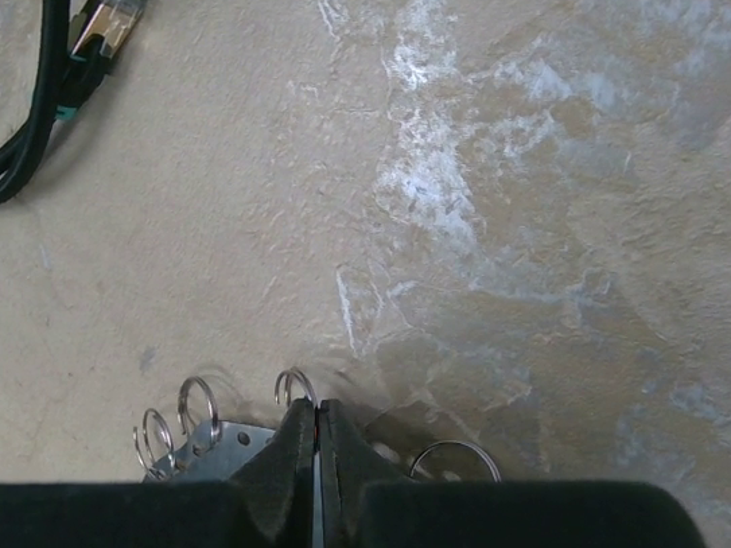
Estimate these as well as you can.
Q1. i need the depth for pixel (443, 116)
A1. 0.133 meters.

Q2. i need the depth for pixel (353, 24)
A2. 0.137 meters.

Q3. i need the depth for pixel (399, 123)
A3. 0.137 meters.

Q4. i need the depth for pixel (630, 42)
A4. 0.116 meters.

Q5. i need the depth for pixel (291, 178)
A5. 0.150 meters.

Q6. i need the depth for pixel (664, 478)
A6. 0.128 meters.

